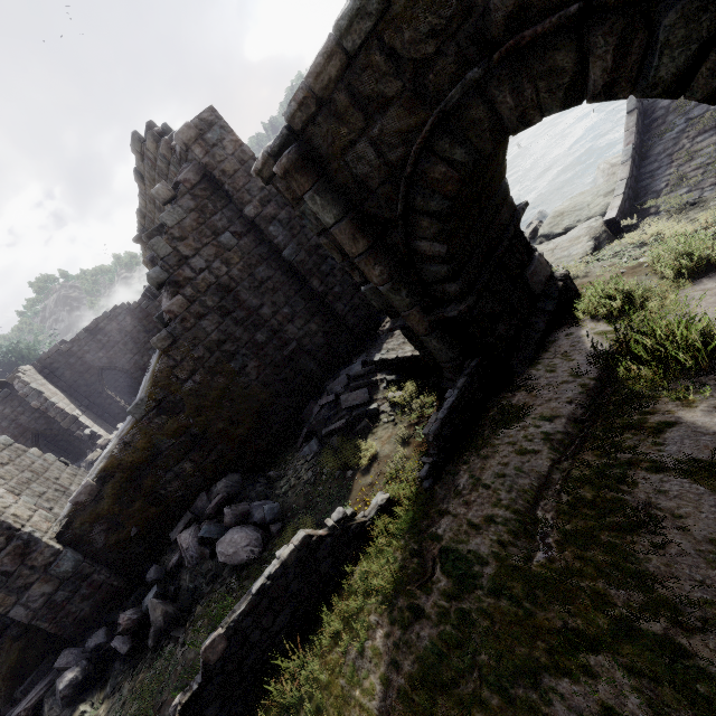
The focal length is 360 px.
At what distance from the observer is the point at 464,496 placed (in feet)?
15.9

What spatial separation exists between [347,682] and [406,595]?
1.03 meters

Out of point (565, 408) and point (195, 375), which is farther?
point (195, 375)

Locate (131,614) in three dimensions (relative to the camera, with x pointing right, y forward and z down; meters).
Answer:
(-4.41, 6.96, 5.00)

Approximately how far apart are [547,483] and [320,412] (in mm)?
6260

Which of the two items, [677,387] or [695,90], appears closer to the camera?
[695,90]

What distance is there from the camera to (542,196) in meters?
18.2

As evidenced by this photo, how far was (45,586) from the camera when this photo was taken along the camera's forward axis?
725 centimetres

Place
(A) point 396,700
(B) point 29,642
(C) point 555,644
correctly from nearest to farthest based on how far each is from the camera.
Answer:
(C) point 555,644, (A) point 396,700, (B) point 29,642

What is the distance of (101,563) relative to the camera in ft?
26.2

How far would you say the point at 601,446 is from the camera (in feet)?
14.1

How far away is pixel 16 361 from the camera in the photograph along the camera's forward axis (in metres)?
42.1

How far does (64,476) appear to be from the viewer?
1187cm

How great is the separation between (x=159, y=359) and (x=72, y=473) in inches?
294

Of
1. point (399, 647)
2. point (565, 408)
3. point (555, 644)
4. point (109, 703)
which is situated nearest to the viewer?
point (555, 644)

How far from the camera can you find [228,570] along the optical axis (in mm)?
6992

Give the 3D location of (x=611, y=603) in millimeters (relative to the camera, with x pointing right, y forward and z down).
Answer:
(2173, 3070, 2106)

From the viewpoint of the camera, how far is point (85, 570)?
761 cm

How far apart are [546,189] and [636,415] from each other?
64.0 ft

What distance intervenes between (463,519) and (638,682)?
209cm

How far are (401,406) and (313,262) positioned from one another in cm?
507

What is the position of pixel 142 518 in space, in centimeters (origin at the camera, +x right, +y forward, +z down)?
(-502, 834, 374)

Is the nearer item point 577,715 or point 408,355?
point 577,715
